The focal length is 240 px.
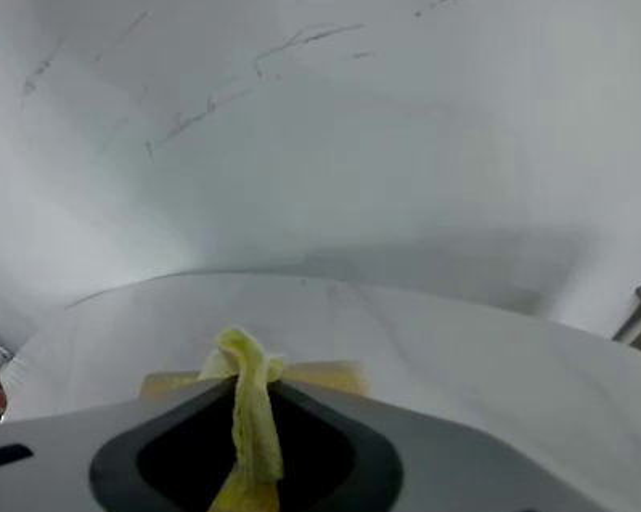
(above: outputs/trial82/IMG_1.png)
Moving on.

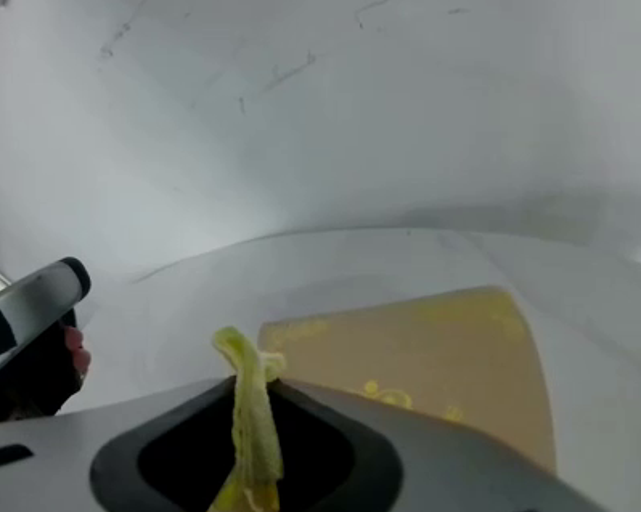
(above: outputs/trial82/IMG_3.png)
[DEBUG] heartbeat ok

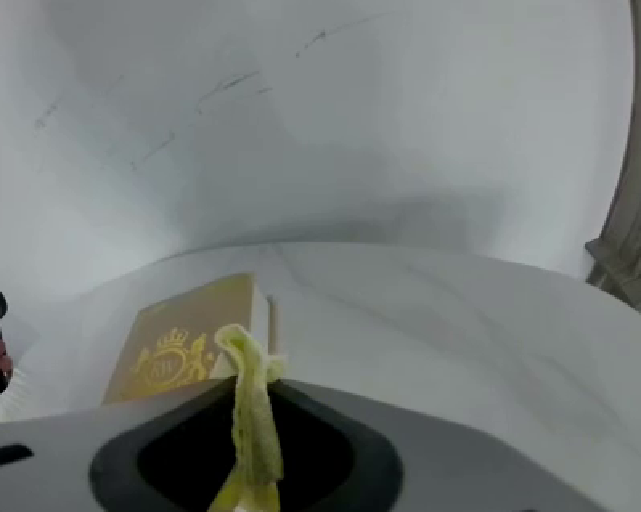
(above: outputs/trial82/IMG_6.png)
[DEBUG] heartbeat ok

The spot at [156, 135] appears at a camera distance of 25 cm.
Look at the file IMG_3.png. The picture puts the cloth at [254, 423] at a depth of 8 cm.
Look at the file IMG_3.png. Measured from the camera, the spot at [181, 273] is 38 cm away.
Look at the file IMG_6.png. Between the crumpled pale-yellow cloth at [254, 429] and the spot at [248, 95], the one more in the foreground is the crumpled pale-yellow cloth at [254, 429].
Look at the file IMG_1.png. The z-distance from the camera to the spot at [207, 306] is 24 cm.
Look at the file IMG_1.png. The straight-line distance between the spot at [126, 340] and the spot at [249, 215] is 23 cm.
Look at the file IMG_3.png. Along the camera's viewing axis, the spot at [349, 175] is 26 cm out.
